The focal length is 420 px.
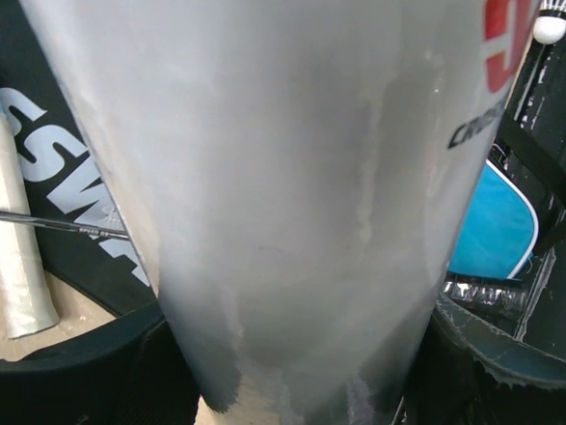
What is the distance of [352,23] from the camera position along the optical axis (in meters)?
0.043

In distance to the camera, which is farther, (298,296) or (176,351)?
(176,351)

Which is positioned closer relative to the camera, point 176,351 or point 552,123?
point 176,351

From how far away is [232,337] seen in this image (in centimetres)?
8.0

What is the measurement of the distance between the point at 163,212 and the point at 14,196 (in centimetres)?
30.4

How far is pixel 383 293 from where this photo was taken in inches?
2.84

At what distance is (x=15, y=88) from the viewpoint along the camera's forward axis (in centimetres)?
33.8

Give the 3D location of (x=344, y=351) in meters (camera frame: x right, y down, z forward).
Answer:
(0.012, 0.027, 0.080)

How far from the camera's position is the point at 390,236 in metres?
0.064

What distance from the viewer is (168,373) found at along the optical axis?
97 millimetres

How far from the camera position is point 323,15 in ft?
0.141

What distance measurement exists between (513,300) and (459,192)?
255 millimetres

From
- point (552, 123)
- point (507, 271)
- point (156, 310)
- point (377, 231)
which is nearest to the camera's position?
point (377, 231)

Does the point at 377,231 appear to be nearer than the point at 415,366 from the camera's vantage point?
Yes

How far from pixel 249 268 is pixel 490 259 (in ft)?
0.961

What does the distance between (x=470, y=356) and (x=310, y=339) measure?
3.0 centimetres

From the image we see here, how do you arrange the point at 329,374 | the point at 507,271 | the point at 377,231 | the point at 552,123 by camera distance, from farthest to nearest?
the point at 552,123, the point at 507,271, the point at 329,374, the point at 377,231

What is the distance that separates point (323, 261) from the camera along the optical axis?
0.212ft

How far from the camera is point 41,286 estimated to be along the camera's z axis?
1.046 ft

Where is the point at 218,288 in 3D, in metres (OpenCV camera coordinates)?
(-0.011, 0.013, 0.071)

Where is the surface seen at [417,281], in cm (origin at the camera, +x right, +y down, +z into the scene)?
(2.5, 1.3, 7.5)

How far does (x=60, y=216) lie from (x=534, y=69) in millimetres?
405

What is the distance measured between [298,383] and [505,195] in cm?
28.6
